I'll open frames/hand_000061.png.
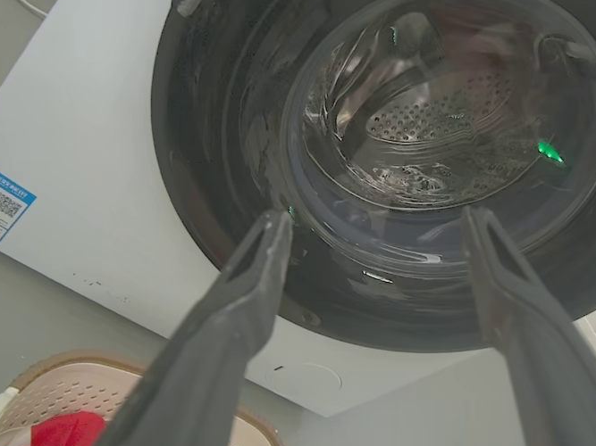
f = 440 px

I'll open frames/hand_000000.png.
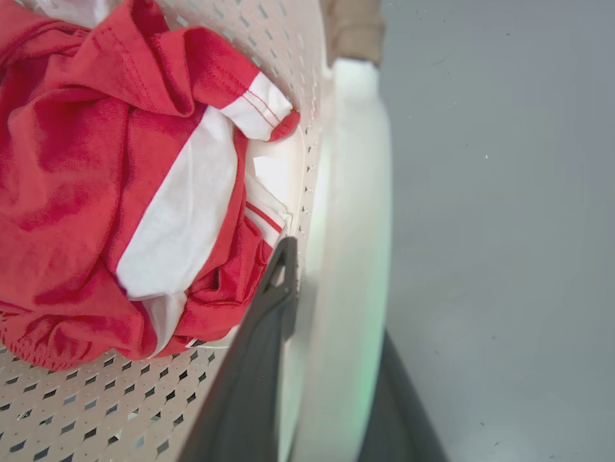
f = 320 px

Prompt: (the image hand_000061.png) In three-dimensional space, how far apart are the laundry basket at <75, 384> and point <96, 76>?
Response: ~0.295 m

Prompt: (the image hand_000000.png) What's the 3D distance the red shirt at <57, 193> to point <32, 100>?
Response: ~0.052 m

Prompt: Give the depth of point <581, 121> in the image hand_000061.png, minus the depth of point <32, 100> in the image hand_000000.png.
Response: 0.186 m

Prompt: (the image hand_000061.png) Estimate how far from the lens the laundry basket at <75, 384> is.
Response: ~0.478 m

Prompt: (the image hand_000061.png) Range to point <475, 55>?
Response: ~0.363 m

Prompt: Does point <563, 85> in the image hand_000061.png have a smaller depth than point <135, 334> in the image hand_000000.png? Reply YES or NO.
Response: NO

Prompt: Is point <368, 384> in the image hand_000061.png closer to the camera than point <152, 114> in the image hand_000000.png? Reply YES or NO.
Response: NO

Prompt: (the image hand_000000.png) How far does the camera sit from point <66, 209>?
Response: ~0.181 m

